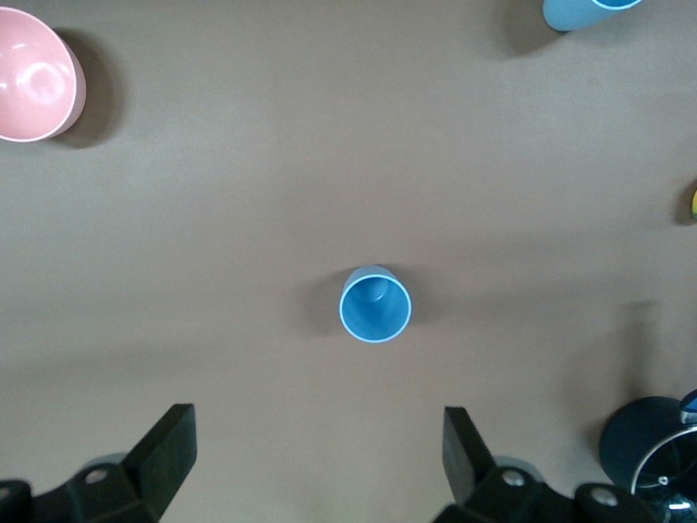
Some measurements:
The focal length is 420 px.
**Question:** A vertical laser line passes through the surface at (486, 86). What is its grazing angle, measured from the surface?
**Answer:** about 90 deg

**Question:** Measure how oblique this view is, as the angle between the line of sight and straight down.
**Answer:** about 12 deg

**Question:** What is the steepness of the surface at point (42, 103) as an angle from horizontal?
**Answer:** about 7 deg

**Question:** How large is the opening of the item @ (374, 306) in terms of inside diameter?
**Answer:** about 7.0 centimeters

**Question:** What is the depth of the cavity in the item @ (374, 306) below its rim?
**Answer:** about 10.2 centimeters

